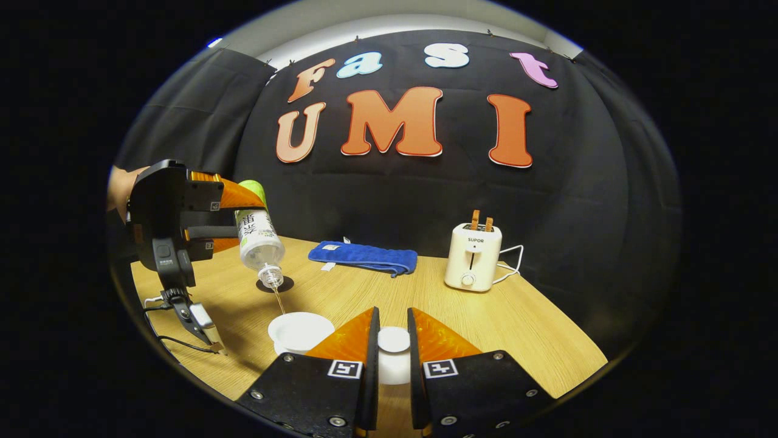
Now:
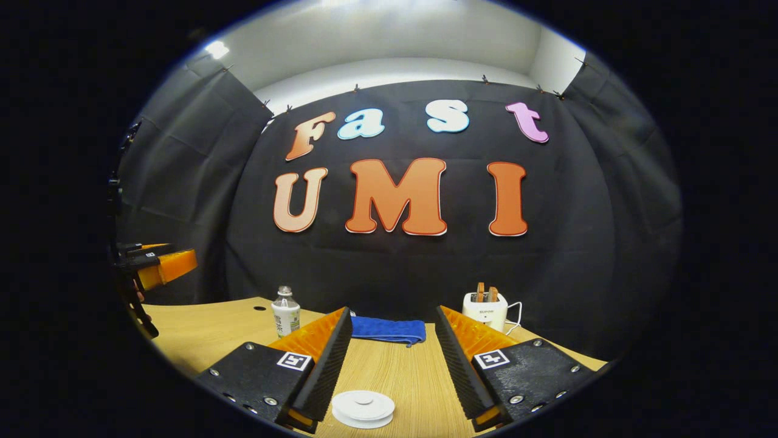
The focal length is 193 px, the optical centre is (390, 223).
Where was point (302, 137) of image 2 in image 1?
[304, 81]
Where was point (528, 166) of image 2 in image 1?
[534, 104]
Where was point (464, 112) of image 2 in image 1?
[464, 53]
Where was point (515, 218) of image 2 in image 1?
[518, 149]
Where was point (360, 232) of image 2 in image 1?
[354, 154]
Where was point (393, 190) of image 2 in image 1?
[388, 115]
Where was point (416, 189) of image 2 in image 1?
[411, 113]
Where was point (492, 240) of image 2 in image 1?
[491, 168]
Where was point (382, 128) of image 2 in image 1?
[379, 66]
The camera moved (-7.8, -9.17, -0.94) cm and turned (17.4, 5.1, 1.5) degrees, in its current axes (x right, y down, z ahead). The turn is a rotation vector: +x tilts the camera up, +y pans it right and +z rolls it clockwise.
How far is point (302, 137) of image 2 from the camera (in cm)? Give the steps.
Match in image 1: (304, 81)
Lens distortion: too large to triangulate
Depth by eye: about 84.6 cm
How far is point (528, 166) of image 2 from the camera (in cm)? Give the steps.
Match in image 1: (534, 104)
Lens distortion: too large to triangulate
Depth by eye: about 54.7 cm
